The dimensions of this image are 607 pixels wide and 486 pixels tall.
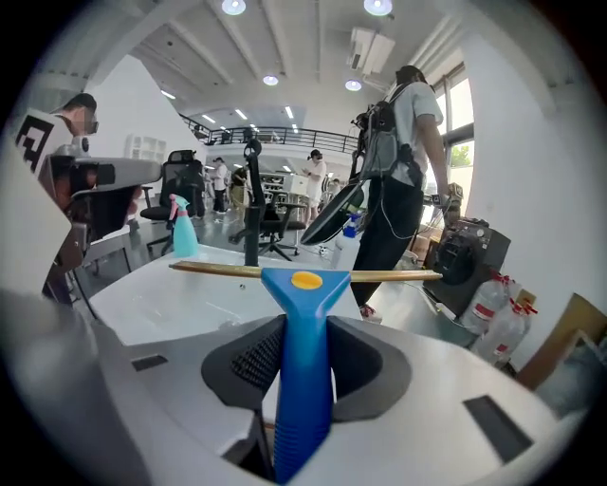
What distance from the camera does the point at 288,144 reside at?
563.0 centimetres

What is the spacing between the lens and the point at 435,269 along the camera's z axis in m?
1.550

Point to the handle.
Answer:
(304, 365)

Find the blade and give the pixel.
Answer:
[219, 270]

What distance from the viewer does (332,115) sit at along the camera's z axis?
4966mm

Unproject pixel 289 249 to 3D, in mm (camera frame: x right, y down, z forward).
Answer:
(-241, 55, 2015)

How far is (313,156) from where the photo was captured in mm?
2539

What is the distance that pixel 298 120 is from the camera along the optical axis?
5370mm

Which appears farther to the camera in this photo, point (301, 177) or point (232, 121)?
point (232, 121)

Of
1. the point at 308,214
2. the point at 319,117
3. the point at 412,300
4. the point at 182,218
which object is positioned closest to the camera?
the point at 182,218

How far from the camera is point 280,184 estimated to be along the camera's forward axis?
253.21 inches

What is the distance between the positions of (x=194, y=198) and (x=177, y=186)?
0.339m

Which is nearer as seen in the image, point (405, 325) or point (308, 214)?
point (405, 325)

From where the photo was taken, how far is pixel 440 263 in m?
1.503

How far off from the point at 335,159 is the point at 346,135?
4.068 ft

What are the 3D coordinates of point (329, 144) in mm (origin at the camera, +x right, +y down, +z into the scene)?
(990, -4395, 5537)

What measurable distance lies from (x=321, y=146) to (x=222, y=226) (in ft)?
17.628

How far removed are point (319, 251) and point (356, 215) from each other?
5.867 feet

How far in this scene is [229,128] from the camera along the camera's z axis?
17.938ft
